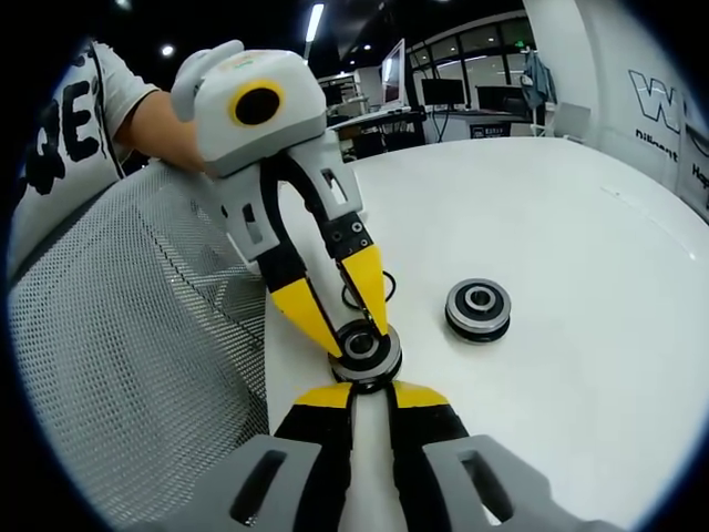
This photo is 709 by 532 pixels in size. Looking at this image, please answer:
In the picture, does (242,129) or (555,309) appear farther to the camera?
(555,309)

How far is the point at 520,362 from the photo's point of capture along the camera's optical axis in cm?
10.9

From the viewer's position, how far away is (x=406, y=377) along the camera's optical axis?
125 millimetres

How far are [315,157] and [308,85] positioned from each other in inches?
1.86

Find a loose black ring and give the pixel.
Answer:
(352, 290)

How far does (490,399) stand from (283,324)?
0.519 ft

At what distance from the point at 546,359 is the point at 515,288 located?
6.3 cm

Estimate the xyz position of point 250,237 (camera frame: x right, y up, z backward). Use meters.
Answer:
(-0.064, 0.019, -0.120)

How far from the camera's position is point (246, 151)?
0.108 metres

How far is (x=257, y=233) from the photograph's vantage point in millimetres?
124

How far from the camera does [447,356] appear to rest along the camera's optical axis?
0.129 meters

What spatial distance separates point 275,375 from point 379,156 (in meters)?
0.577

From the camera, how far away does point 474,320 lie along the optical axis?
12.2cm

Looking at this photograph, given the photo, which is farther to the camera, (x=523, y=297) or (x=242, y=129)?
(x=523, y=297)

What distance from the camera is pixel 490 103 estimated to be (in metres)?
2.181

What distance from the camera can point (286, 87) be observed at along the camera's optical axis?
0.085 m

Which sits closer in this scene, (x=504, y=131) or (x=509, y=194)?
(x=509, y=194)

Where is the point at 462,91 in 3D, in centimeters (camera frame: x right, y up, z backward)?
(113.9, 210.5, -194.8)
